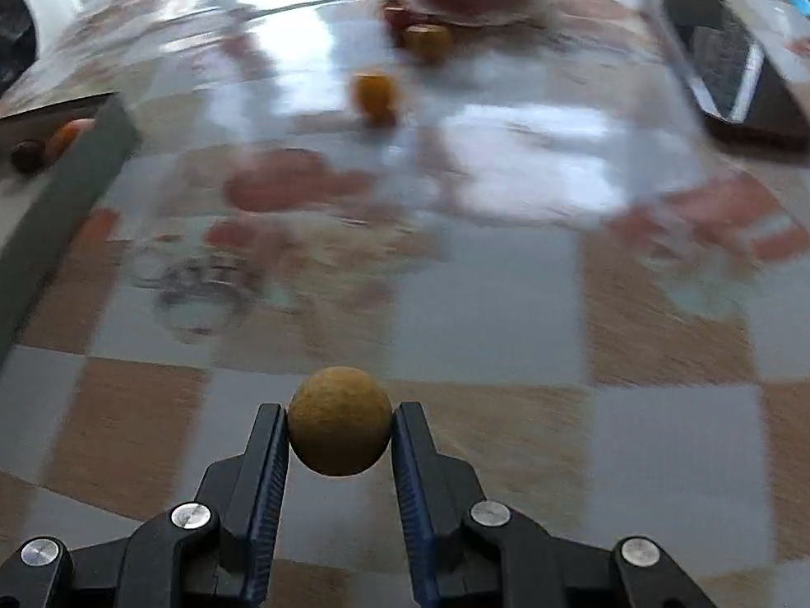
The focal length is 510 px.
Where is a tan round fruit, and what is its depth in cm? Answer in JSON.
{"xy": [340, 420], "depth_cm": 10.8}
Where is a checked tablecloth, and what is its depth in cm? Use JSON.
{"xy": [514, 307], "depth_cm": 16.7}
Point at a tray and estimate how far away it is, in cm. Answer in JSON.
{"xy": [20, 242], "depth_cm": 21.3}
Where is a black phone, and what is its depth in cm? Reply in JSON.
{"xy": [732, 77], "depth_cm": 19.3}
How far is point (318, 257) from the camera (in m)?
0.199
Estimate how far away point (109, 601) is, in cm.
6.2
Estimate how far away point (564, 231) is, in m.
0.178
